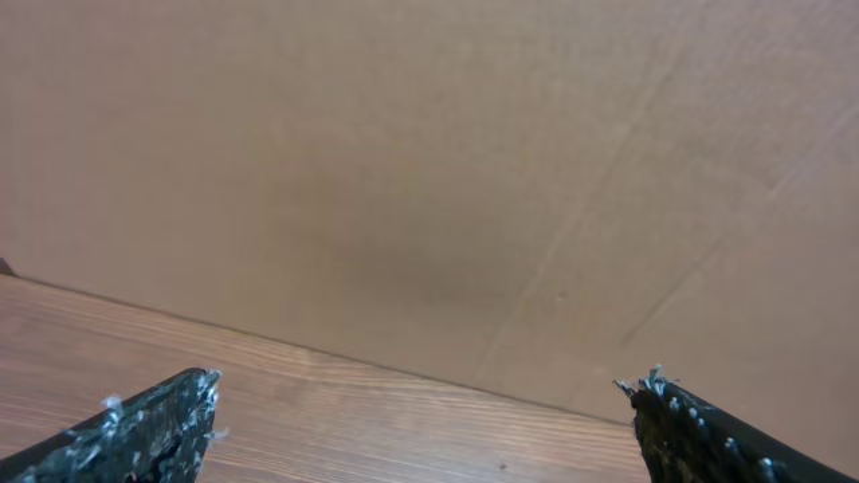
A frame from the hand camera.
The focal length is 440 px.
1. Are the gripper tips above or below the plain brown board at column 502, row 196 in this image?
below
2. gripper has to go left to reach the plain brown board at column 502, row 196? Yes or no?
no
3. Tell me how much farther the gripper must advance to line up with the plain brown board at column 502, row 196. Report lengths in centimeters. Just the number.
30.4
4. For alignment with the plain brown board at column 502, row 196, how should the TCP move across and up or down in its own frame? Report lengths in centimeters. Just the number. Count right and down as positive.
[6.5, 6.5]
